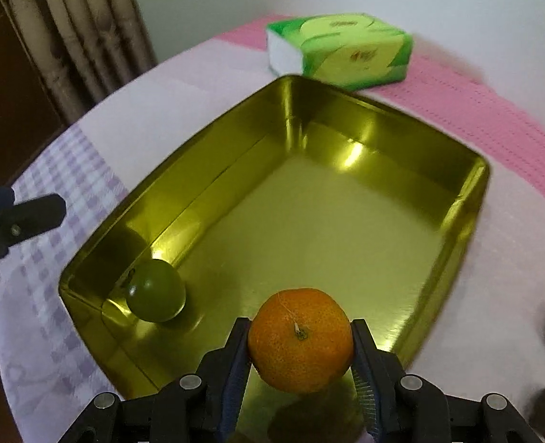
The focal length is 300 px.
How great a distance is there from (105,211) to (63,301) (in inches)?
4.34

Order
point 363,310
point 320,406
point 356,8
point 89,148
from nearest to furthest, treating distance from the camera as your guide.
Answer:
point 320,406
point 363,310
point 89,148
point 356,8

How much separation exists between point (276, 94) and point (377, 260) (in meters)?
0.15

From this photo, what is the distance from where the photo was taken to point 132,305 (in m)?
0.15

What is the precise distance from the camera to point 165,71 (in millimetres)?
367

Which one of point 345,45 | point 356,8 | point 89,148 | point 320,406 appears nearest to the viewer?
point 320,406

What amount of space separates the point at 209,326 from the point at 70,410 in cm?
13.0

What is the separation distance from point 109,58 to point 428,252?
1.14 meters

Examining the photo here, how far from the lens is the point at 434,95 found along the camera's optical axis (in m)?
0.28

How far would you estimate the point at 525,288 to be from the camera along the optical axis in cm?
14.9

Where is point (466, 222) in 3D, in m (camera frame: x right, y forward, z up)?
(0.117, 0.150, 0.002)

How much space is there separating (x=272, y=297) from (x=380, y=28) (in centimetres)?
29.5

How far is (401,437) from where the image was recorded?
0.185 ft

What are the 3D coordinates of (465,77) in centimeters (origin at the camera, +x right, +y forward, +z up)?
(25.0, 29.9, 20.3)

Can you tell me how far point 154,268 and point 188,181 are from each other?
72mm

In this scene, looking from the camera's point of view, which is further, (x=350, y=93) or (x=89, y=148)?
(x=89, y=148)

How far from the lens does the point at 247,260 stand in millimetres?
188

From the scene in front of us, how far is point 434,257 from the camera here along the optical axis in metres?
0.17

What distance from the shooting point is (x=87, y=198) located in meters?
0.24

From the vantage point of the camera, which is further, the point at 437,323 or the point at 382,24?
the point at 382,24

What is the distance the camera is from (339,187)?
21.1 centimetres

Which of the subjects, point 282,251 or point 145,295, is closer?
point 145,295

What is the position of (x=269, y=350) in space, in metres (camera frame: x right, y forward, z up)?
(-0.002, 0.094, -0.044)
